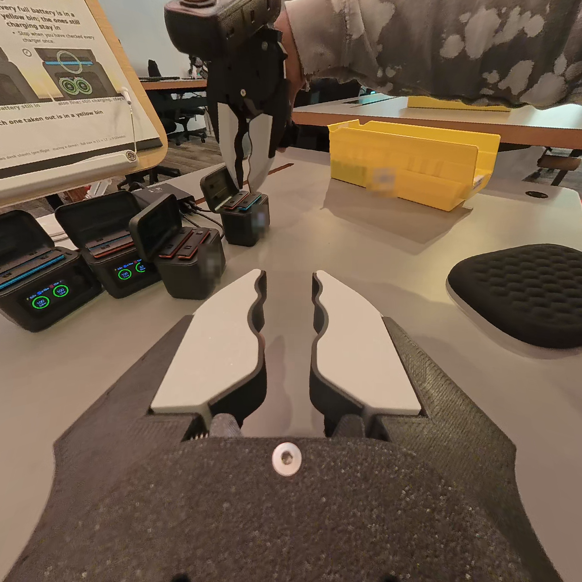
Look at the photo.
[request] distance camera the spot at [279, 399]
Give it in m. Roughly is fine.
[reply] approximately 0.19m
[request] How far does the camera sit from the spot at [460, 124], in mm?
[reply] approximately 535mm
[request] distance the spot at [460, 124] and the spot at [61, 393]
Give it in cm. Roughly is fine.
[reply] approximately 79cm
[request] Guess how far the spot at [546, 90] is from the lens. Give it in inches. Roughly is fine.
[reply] approximately 9in
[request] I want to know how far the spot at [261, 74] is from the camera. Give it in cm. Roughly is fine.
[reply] approximately 24cm
